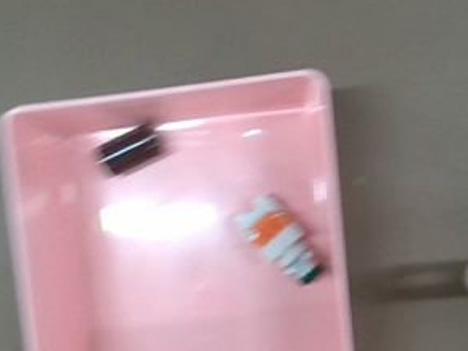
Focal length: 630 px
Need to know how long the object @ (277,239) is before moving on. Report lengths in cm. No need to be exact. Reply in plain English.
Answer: I make the object @ (277,239) about 8 cm.
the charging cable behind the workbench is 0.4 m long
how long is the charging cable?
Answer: 0.4 m
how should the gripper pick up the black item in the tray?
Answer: gently, across its narrow sides
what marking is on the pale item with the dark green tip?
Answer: It has an orange patch on its whitish body.
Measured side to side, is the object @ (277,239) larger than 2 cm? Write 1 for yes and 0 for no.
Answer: 1
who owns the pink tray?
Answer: can't tell from the photo
